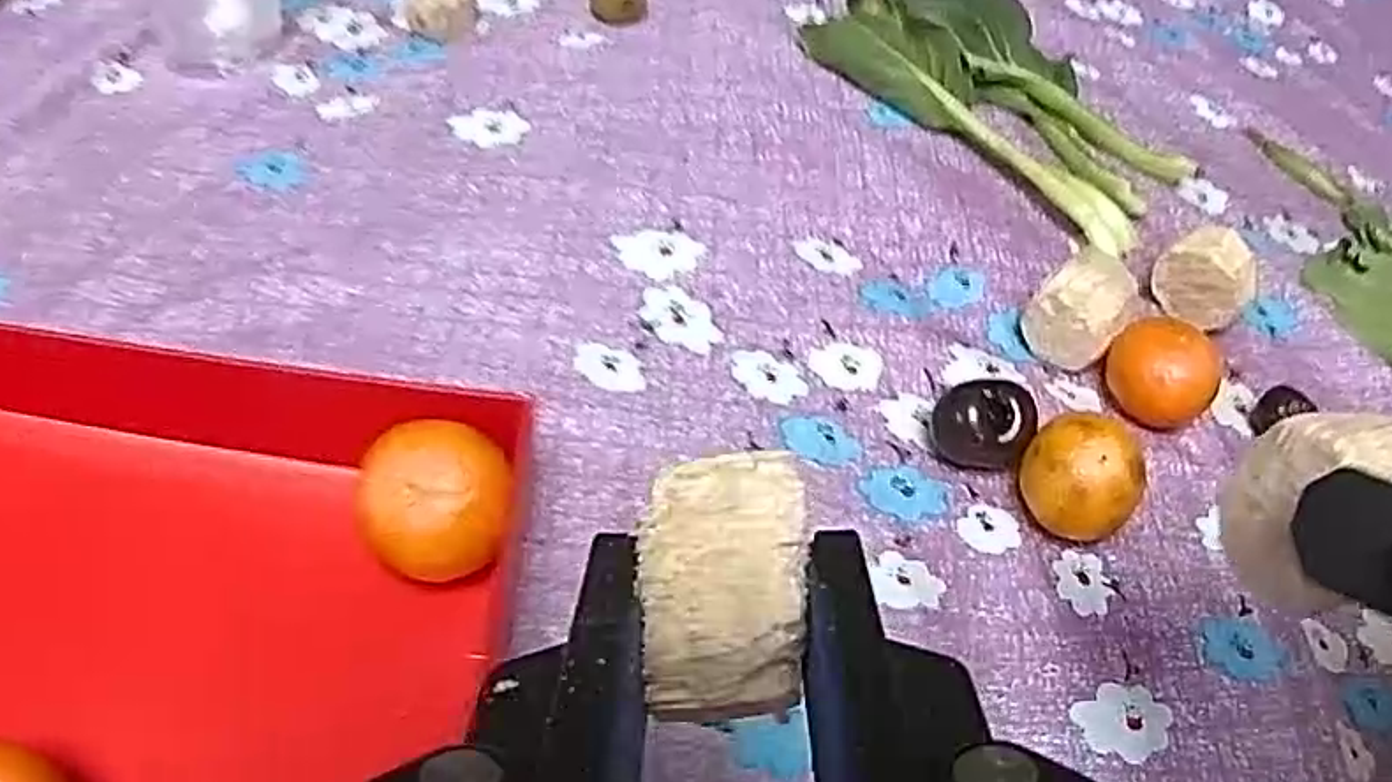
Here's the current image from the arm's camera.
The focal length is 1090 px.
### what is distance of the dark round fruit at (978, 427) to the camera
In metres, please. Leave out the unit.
0.272

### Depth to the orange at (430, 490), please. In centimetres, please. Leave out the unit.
21.9

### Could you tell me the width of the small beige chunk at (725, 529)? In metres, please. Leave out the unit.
0.018

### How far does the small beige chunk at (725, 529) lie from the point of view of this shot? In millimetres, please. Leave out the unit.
116

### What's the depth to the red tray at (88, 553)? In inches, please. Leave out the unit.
8.7

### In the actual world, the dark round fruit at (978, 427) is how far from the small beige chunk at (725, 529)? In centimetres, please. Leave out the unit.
16.9

